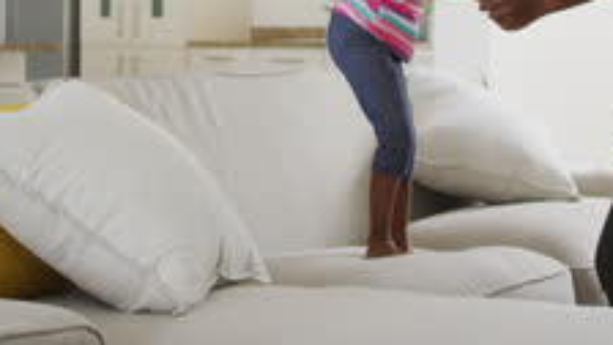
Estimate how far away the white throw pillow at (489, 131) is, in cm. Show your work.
Edge pixels: (416, 152), (578, 188)
Real size ≈ 36.1 cm
Apparent size = √((578 − 416)² + (188 − 152)²) = 166 px
Focal length ≈ 1330 px
Distance from the camera = focal length × real size ÷ apparent size = 1330 × 36.1 ÷ 166 = 289.2 cm
